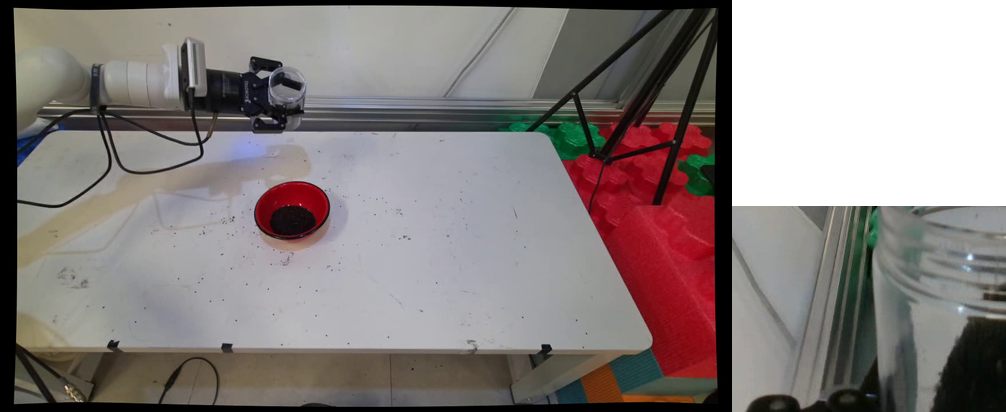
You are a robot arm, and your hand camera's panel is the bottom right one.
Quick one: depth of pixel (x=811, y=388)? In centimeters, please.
approx. 66.9 cm
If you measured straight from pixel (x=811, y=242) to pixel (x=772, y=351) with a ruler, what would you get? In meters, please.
approx. 0.246 m
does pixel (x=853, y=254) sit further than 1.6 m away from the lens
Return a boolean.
false
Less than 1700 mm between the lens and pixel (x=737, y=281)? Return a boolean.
true
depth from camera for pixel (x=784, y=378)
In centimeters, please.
approx. 74.1 cm
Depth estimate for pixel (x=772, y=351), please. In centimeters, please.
approx. 75.2 cm
